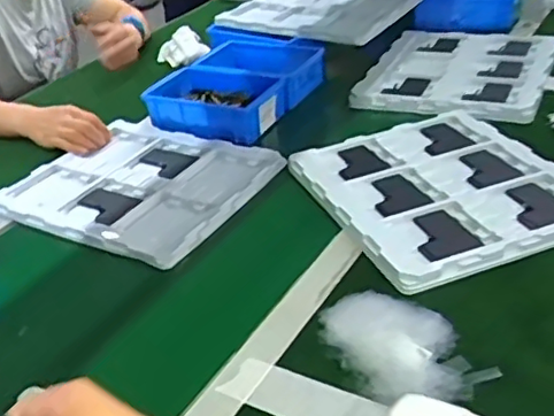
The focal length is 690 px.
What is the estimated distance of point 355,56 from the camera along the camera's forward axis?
124.8cm

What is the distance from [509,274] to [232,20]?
30.74 inches

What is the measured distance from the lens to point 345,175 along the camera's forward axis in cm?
92.2

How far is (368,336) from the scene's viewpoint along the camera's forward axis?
2.152 ft

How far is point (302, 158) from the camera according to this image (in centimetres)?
96.2

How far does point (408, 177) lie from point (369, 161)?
0.077 metres

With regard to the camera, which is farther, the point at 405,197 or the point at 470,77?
the point at 470,77

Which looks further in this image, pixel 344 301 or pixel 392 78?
pixel 392 78

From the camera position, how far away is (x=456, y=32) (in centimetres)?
127.0

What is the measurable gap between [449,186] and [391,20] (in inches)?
21.99

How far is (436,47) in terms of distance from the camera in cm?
125.1

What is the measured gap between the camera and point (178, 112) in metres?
1.074

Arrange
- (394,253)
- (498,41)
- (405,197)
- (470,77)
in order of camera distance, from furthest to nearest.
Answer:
1. (498,41)
2. (470,77)
3. (405,197)
4. (394,253)

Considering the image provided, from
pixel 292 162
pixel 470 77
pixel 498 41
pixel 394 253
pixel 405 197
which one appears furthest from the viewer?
pixel 498 41

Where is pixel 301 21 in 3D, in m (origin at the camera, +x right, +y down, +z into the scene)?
(0.046, -0.351, 1.310)

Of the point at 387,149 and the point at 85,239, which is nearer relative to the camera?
the point at 85,239

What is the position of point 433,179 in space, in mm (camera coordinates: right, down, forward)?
(194, -35, 860)

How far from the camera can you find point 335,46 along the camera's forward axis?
1246mm

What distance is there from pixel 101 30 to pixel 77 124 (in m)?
0.381

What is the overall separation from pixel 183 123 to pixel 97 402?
710 mm

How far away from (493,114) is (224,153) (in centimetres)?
39.3

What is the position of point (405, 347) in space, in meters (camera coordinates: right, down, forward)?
(0.118, 0.129, 0.638)

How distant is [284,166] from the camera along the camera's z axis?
3.124ft
